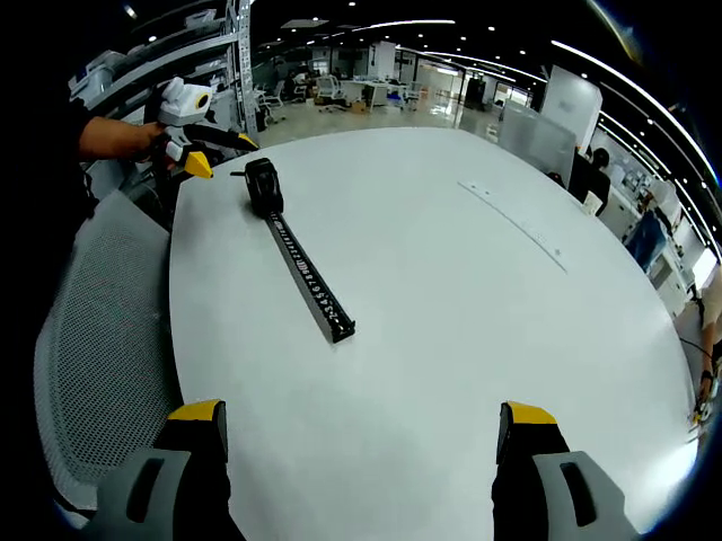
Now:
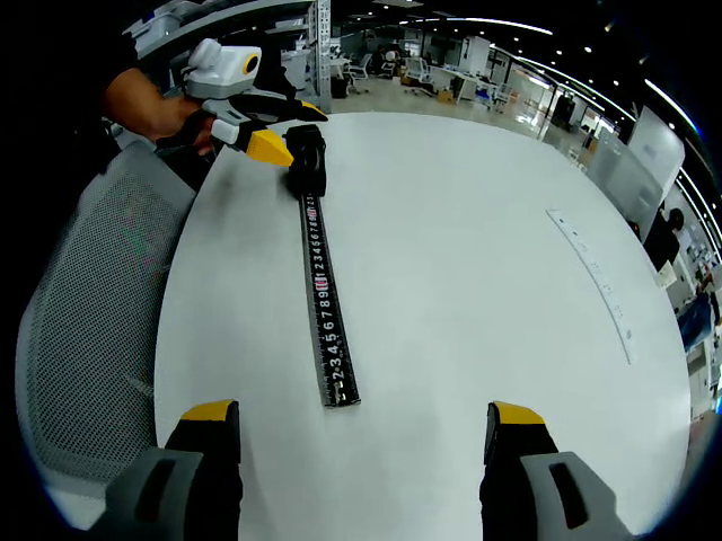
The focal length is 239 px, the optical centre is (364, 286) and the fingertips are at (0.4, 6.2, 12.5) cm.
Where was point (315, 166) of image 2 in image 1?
[273, 190]
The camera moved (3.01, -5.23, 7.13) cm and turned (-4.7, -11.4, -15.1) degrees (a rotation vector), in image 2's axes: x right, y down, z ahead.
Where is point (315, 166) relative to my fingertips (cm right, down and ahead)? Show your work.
Same point in image 1: (273, 190)
Lens distortion: too large to triangulate
Estimated depth ≈ 25.5 cm
Right of the camera ≈ -5.9 cm
Down from the camera ≈ -14.4 cm
From the fingertips = (right, down, depth) - fingertips = (-5.9, -14.4, 25.5) - (0.4, 6.2, 12.5) = (-6.3, -20.6, 13.0) cm
Is that point where the fingertips would close? no
